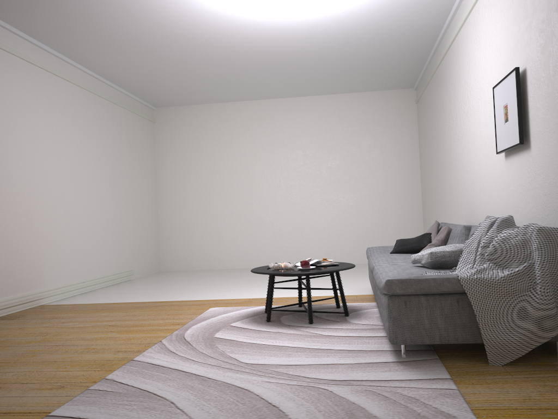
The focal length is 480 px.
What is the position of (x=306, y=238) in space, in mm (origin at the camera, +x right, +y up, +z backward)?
(156, -532, -9147)

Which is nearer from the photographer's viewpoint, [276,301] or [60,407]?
[60,407]

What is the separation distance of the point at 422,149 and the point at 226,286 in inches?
169

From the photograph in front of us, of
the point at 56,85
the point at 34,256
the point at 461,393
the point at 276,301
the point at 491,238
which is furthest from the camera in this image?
the point at 56,85

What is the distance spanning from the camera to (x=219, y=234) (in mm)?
9327

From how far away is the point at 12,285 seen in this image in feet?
17.4

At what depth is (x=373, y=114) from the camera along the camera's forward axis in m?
9.05

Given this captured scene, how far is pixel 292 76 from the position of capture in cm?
784

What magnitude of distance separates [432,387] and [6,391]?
2.29 meters

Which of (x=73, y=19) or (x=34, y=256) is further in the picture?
(x=34, y=256)

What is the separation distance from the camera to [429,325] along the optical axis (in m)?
2.83

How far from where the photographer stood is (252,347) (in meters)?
3.32

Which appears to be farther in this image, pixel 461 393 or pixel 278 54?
pixel 278 54

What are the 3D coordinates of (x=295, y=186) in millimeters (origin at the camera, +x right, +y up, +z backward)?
(-51, 440, -9184)

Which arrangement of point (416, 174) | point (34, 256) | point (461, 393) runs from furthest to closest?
point (416, 174)
point (34, 256)
point (461, 393)

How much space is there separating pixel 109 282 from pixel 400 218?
5.14 metres

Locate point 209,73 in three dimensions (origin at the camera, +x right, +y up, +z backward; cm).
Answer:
(-138, 212, -752)

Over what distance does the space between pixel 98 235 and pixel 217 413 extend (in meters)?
5.67

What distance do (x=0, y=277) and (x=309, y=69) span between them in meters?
5.03

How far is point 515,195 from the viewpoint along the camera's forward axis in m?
3.91

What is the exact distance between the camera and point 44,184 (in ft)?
19.6

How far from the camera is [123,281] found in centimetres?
788

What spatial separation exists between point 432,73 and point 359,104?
7.00 ft
